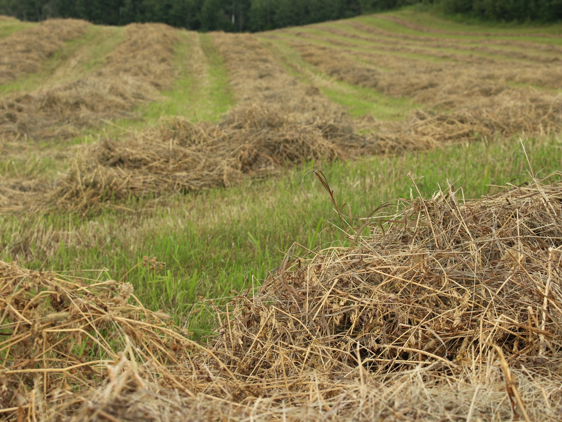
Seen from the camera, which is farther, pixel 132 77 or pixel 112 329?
pixel 132 77

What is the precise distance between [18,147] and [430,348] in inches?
300

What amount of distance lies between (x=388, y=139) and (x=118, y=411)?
6.37 meters

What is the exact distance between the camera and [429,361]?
60.5 inches

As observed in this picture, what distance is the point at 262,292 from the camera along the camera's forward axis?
216 cm

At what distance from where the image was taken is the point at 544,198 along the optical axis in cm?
217

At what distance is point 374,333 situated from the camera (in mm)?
1714

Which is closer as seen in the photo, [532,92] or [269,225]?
[269,225]

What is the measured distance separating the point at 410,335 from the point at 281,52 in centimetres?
2787

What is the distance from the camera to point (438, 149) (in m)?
6.52

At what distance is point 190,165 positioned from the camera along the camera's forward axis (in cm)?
544

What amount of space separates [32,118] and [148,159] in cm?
522

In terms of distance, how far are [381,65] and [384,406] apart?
2359 centimetres

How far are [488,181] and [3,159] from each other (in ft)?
20.6

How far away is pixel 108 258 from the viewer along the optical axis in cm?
333

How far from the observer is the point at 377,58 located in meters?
25.0

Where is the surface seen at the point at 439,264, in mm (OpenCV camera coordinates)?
(676, 229, 1880)

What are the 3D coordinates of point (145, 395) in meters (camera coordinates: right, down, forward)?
(-0.36, 0.49, 1.16)

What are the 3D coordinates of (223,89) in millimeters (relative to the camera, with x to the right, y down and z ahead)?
(-2011, -4248, 15440)

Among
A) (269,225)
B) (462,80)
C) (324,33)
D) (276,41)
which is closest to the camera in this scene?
(269,225)

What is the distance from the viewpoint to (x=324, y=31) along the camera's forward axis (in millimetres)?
42527

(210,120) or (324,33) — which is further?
(324,33)

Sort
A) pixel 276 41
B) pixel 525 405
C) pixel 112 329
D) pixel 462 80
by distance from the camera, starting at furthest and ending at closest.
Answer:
1. pixel 276 41
2. pixel 462 80
3. pixel 112 329
4. pixel 525 405
